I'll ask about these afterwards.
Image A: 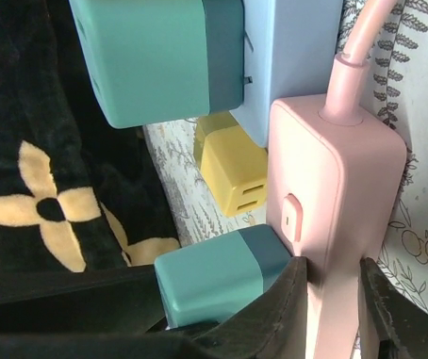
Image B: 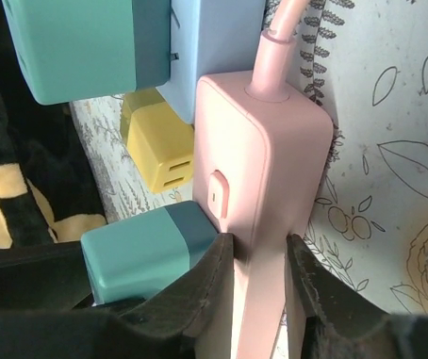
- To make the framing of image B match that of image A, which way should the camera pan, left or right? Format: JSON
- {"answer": "left"}
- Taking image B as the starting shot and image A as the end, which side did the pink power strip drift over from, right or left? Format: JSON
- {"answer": "left"}
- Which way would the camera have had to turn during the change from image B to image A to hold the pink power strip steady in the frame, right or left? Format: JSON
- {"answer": "right"}
